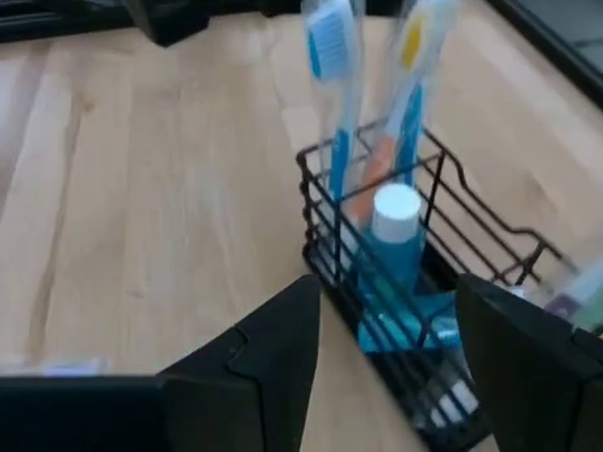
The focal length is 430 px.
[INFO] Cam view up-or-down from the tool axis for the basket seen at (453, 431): down
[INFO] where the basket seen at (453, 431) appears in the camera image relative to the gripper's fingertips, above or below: below
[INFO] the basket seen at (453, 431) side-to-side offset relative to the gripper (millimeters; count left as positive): -42
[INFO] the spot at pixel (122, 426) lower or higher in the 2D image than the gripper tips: lower
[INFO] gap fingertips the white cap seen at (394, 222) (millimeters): 92
